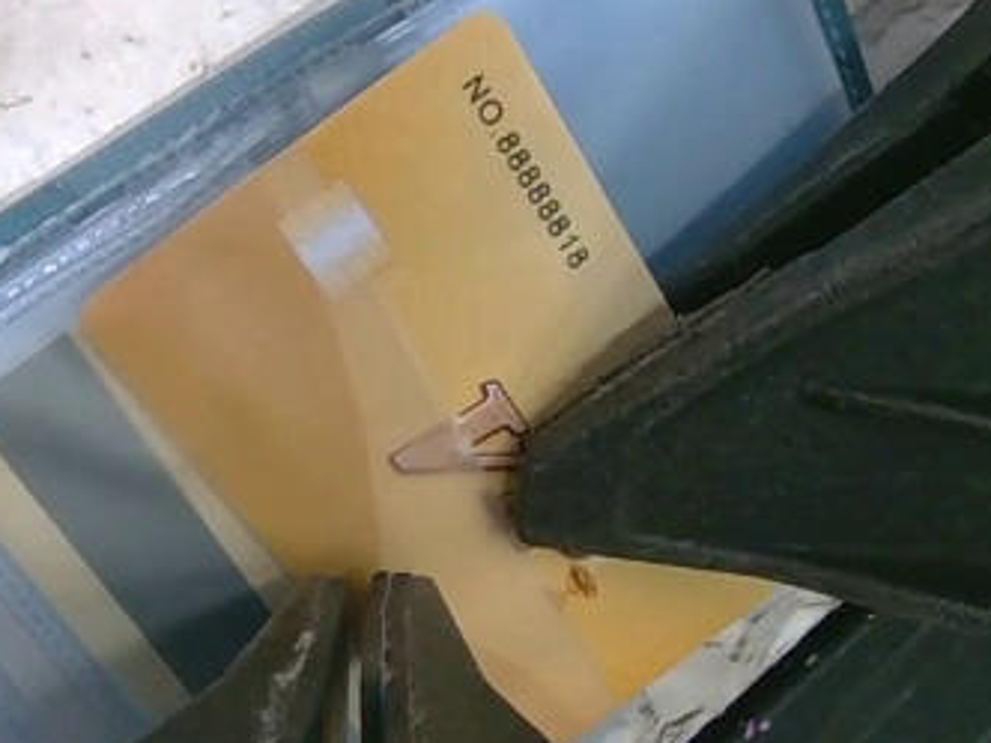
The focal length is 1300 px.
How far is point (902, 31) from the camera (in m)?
0.190
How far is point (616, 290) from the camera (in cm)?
15.2
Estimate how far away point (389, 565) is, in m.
0.153
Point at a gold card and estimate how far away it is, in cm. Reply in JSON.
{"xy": [401, 290], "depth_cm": 14.5}
